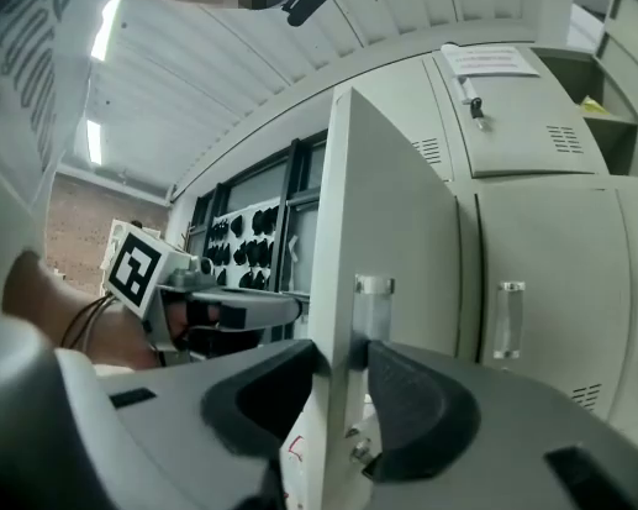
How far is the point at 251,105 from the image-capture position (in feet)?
5.209

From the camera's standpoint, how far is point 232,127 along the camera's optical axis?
191.2cm

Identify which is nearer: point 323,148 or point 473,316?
point 473,316

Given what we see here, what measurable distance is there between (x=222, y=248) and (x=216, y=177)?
1.158 m

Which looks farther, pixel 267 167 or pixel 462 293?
pixel 267 167

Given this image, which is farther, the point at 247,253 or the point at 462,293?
the point at 247,253

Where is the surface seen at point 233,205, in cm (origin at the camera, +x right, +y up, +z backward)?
(-122.5, 69.4, -253.7)

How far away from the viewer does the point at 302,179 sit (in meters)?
1.696

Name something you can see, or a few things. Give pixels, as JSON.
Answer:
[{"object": "clear handle", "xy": [374, 304]}]

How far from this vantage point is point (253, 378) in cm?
6.5

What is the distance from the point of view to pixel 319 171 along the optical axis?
5.344 ft

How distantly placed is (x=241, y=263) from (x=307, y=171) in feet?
3.897

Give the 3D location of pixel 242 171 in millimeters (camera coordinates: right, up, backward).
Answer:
(-1071, 1141, -2379)

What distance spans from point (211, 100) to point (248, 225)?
141.5 cm

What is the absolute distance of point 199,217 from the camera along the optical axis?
3.252 meters

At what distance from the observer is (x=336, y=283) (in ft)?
0.341

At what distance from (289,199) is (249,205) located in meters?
0.910

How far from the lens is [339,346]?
0.101m
